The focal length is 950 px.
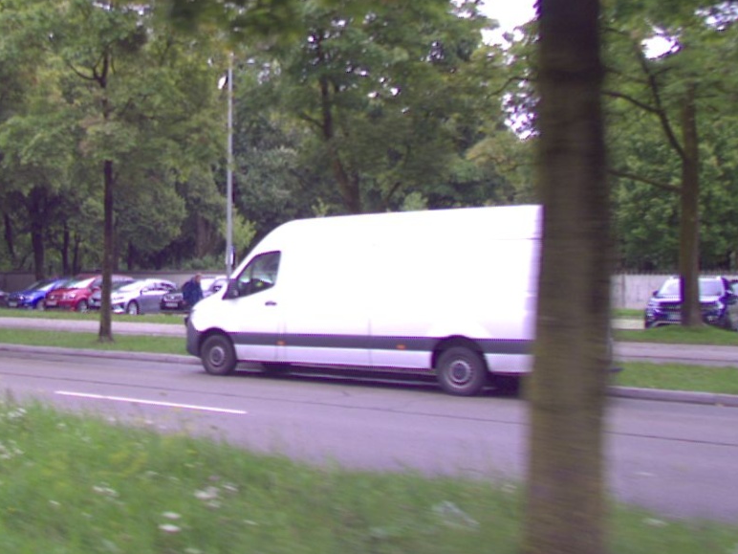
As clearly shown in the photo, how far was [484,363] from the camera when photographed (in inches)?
557

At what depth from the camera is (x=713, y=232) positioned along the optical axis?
44434 mm

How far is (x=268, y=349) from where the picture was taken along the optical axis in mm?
15587

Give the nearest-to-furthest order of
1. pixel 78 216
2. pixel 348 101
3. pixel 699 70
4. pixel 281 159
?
pixel 348 101 < pixel 699 70 < pixel 78 216 < pixel 281 159

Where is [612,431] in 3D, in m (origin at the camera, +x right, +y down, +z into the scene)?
(2.61, 1.67, 11.63)

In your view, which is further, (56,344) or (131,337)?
(131,337)

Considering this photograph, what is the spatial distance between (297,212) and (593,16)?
73.2 metres

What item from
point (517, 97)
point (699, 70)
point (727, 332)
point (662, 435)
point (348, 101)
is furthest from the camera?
point (727, 332)

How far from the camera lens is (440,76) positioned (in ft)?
60.8

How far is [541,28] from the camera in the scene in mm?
3771

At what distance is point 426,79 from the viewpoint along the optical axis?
64.6ft

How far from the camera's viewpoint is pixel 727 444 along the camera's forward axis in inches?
424

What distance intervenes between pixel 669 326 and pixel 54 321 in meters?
19.9

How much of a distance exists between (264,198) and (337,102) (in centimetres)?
4857

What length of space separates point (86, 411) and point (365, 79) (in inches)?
334

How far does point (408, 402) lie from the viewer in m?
14.2

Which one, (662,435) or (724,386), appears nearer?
(662,435)

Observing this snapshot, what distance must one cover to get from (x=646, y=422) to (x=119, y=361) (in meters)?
11.3

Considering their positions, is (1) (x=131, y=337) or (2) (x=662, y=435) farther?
(1) (x=131, y=337)

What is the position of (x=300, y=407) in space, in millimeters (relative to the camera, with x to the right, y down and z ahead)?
(-928, 1697, 12960)

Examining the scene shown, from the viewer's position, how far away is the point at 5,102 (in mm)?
22825

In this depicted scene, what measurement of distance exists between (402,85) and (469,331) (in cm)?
742

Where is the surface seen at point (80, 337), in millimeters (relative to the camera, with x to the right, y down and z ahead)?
(-8241, 1719, 26582)
